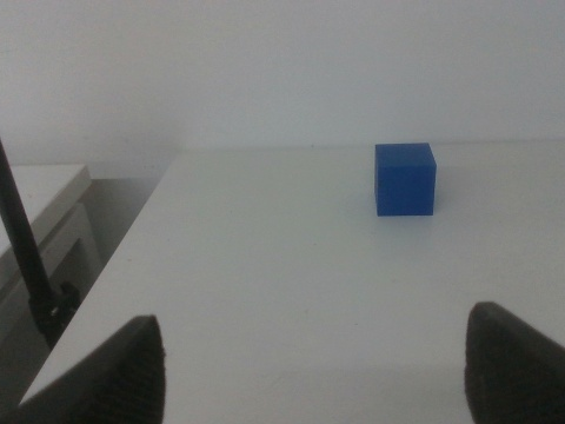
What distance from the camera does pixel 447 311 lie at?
0.363 meters

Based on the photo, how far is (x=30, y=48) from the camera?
608 millimetres

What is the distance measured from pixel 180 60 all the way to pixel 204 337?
0.348 meters

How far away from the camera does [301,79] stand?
1.936 feet

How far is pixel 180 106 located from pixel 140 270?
0.820ft

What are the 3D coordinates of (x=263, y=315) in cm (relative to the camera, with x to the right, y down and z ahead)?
(-1.4, 7.3, 37.7)

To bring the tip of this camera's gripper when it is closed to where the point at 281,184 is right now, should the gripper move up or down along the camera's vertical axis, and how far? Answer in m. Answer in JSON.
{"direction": "up", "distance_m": 0.058}

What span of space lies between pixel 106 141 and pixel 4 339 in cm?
26.7

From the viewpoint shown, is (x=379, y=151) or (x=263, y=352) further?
(x=379, y=151)

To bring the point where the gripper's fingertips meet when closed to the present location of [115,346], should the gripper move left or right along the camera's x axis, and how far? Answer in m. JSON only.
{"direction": "left", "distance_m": 0.040}

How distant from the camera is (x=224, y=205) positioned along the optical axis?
0.524 m

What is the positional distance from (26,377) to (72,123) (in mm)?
294

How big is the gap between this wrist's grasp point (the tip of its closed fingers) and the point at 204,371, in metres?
0.235

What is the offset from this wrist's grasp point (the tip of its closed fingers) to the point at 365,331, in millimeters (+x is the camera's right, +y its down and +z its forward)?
(46, 51, 235)

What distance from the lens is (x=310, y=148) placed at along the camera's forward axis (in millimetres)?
631

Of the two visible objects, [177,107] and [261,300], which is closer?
[261,300]

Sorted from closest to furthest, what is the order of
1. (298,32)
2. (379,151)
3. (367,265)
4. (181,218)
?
(367,265)
(379,151)
(181,218)
(298,32)

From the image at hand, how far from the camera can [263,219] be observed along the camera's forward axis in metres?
0.494

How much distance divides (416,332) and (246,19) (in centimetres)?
37.8

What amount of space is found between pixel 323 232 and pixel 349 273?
65 millimetres

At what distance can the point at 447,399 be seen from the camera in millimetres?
298

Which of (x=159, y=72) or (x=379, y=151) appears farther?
(x=159, y=72)

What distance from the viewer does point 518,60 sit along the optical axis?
55.4 centimetres

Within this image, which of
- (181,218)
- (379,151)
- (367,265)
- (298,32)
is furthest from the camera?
(298,32)

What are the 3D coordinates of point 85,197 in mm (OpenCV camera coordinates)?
(-251, -19, 694)

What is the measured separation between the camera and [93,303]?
402 mm

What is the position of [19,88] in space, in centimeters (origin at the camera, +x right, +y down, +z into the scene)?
(-30.3, -14.2, 63.3)
